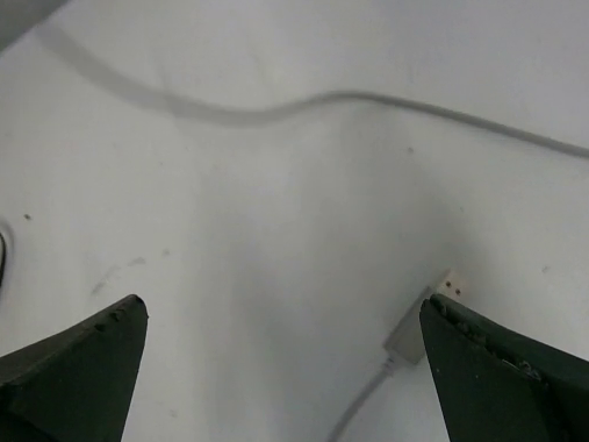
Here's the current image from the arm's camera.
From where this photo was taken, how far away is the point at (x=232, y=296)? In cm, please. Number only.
25.0
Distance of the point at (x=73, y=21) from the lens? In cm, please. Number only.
38.1
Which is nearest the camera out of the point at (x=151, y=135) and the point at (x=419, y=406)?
point at (x=419, y=406)
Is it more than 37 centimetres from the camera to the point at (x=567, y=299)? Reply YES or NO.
NO.
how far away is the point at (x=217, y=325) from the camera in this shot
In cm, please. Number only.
24.8
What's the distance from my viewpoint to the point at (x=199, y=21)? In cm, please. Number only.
32.7
